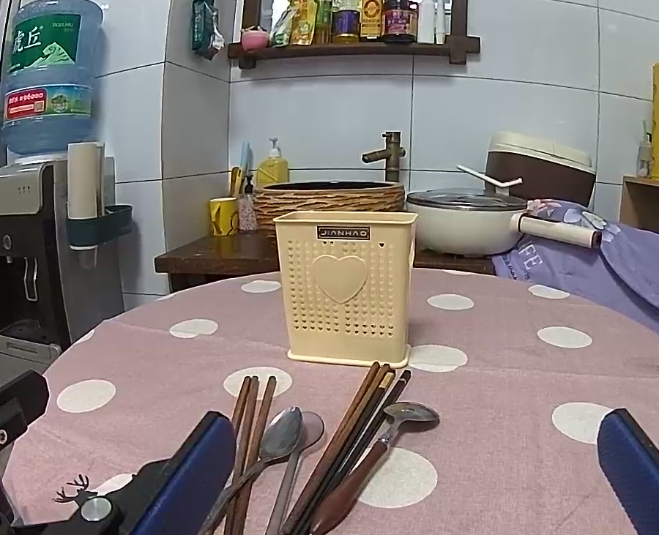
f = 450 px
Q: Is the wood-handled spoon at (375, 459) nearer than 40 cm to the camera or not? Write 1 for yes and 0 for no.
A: 1
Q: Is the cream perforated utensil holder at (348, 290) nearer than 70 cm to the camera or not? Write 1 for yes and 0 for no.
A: 1
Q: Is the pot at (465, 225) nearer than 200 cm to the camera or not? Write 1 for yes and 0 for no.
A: 1
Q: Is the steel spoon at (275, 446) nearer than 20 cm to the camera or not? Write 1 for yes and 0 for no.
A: 0
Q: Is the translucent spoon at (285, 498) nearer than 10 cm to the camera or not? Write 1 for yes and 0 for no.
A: 0
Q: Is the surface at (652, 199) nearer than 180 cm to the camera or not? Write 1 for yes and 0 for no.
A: 1
